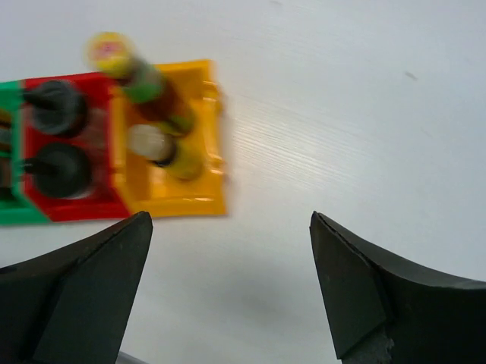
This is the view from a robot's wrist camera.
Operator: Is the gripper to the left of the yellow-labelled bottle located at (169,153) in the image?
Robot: no
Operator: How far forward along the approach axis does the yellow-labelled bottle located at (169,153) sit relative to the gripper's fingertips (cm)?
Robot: Measured along the approach axis, the fingertips are short of the yellow-labelled bottle located at (169,153) by 13.2 cm.
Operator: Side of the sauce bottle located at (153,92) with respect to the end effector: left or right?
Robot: To reach the sauce bottle located at (153,92), the hand has to go left.
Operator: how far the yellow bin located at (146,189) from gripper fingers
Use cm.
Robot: Measured from the fingertips, the yellow bin located at (146,189) is 28.6 cm away.
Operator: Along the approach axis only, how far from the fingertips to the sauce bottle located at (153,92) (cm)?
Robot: Looking down the gripper's axis, the fingertips are behind the sauce bottle located at (153,92) by 17.7 cm.
